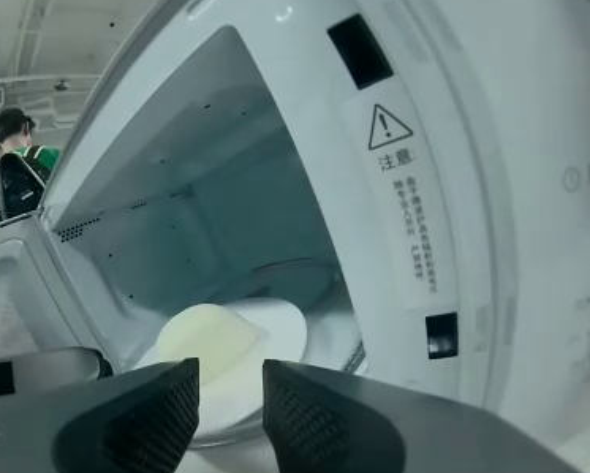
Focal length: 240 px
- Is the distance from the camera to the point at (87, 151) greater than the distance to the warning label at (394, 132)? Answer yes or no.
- Yes
